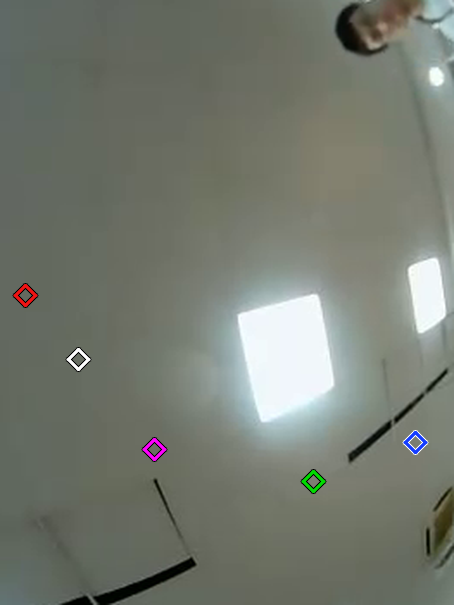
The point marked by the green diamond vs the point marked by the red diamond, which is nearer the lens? The point marked by the red diamond, it seems.
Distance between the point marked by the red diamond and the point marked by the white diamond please 33 cm or so.
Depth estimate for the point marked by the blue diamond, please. About 278 cm.
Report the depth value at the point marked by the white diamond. About 140 cm.
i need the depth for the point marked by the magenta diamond Depth: 155 cm.
